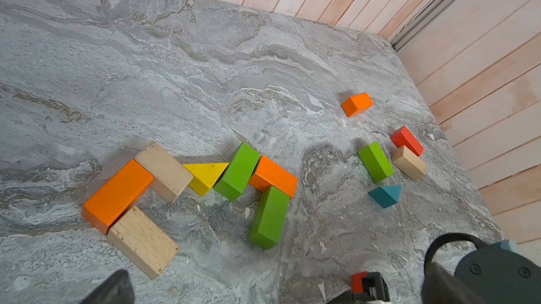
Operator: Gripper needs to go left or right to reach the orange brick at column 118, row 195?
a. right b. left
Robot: b
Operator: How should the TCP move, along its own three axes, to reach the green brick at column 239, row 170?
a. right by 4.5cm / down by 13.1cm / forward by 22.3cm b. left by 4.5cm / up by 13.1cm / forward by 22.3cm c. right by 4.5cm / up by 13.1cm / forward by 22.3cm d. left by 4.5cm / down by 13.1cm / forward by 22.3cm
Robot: d
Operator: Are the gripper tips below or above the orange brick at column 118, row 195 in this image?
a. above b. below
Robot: b
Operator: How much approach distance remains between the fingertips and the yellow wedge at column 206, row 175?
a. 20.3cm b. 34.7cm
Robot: a
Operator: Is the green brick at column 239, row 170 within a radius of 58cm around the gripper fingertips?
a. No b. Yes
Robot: b
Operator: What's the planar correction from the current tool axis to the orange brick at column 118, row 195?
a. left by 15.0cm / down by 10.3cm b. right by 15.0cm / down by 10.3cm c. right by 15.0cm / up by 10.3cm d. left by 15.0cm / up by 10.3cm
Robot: a
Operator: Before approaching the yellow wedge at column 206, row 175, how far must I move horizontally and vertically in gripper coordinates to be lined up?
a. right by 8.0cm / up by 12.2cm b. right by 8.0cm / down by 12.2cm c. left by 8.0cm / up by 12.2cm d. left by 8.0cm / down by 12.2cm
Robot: d
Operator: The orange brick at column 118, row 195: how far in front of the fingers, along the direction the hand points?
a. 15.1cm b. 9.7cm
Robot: a
